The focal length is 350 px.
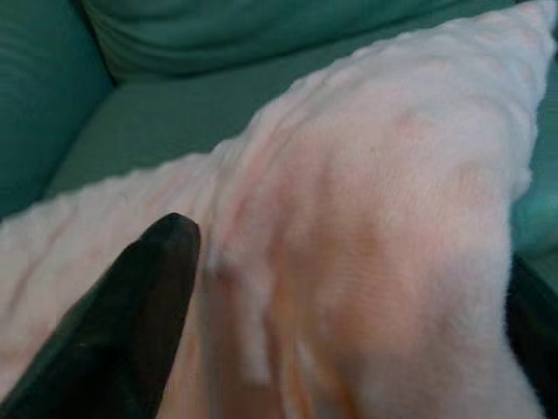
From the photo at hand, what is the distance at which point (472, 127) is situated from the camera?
0.244 ft

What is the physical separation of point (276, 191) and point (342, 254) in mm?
28

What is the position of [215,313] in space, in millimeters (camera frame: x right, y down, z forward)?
(-18, 31, 102)

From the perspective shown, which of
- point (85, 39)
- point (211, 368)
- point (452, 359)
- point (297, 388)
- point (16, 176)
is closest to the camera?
point (452, 359)

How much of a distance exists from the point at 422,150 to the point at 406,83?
2.9 cm

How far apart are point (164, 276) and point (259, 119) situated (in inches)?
2.66

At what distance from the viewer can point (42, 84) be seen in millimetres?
426

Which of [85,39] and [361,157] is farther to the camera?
[85,39]

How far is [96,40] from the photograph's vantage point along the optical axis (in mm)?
481

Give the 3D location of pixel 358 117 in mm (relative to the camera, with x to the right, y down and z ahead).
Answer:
(18, -20, 81)

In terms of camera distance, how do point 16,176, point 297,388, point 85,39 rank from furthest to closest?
point 85,39 > point 16,176 > point 297,388

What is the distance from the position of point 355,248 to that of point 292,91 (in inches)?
3.13

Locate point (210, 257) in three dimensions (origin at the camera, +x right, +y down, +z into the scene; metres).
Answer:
(-0.021, 0.015, 0.108)

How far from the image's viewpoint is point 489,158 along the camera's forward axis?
0.230 ft

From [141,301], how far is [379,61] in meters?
0.10

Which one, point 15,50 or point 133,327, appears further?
point 15,50

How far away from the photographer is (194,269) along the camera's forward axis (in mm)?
98

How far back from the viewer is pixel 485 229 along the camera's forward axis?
6.1 cm

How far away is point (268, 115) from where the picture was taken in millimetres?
119

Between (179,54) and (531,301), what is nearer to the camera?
(531,301)

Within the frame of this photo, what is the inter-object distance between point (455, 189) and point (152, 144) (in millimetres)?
332

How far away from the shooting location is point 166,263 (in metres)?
0.08

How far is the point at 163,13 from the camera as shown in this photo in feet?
1.28
